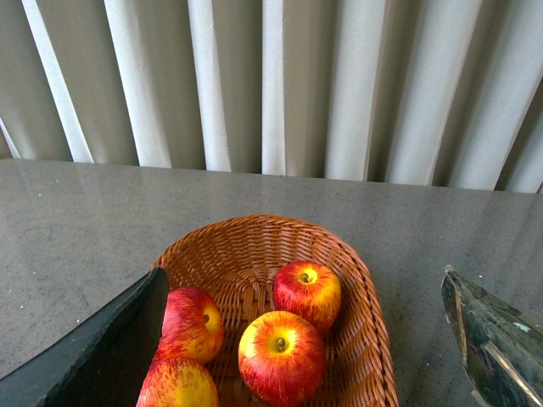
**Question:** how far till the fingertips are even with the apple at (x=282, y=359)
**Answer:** 0.090 meters

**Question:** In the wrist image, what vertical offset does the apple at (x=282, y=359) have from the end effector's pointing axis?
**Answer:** down: 0.162 meters

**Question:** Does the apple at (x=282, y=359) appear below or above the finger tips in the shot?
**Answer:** below

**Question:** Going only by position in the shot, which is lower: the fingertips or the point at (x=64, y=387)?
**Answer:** the point at (x=64, y=387)

